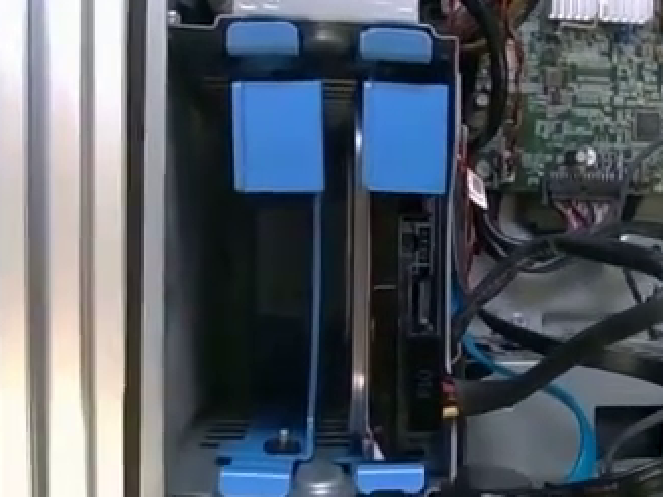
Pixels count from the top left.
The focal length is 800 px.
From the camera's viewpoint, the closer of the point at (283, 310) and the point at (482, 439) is the point at (482, 439).
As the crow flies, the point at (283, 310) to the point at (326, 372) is 10.5 centimetres.
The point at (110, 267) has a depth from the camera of 34.5 centimetres.
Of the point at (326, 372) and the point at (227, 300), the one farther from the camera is the point at (227, 300).
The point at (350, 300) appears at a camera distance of 19.9 centimetres.
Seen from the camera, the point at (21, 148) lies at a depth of 34.5 centimetres.
